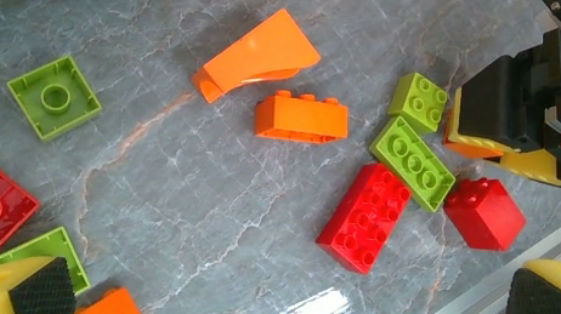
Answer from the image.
(1) Moving from the orange wedge to the red brick at [366, 218], does the horizontal pixel coordinate increase?
Solution: yes
(2) To place a cup beside the red brick at [366, 218] on the side away from the orange wedge, should it go left or right of the red brick at [366, 218] in the image?
Solution: right
(3) If this picture were rotated 90 degrees counterclockwise, which of the orange wedge or the red brick at [366, 218] would be further left?
Solution: the orange wedge
